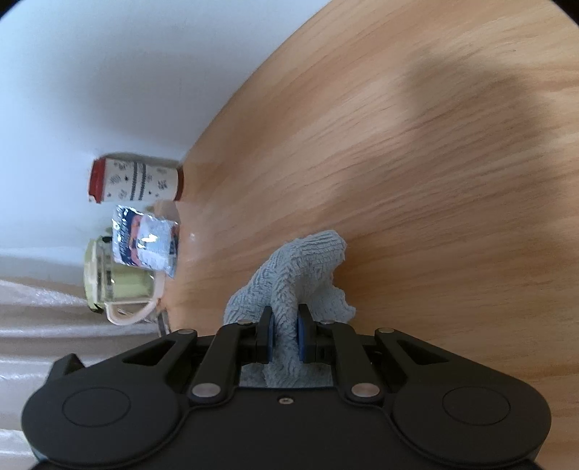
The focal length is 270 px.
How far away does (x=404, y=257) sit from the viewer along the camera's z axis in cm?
16.2

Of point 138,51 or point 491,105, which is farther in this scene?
point 138,51

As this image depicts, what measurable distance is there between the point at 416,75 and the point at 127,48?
0.31 meters

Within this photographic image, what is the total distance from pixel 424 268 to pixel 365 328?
0.06 meters

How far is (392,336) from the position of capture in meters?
0.09

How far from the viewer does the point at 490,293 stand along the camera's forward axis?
0.375 feet

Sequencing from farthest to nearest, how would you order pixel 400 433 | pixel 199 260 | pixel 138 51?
pixel 199 260, pixel 138 51, pixel 400 433

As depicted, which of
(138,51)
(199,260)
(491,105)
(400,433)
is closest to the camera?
(400,433)

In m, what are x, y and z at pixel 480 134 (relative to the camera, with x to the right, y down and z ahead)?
(0.112, -0.068, 0.115)

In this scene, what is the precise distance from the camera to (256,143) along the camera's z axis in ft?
1.03

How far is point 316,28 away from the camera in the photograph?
22.2 centimetres

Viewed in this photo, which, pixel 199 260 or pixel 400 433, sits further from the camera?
pixel 199 260

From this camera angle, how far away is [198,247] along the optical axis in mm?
447

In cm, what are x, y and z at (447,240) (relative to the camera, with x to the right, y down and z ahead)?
(9.4, -0.7, 13.8)

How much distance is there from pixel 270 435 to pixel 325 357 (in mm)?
51

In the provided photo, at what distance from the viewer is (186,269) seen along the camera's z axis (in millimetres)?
486

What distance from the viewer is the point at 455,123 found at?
127mm

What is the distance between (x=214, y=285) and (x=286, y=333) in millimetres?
305

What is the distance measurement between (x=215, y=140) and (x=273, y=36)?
196 mm

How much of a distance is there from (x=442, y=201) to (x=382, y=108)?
0.09 m

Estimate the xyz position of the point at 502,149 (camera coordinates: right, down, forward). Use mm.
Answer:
(119, -57, 105)

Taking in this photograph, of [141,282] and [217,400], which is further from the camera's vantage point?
[141,282]

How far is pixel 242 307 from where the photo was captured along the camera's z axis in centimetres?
13.1
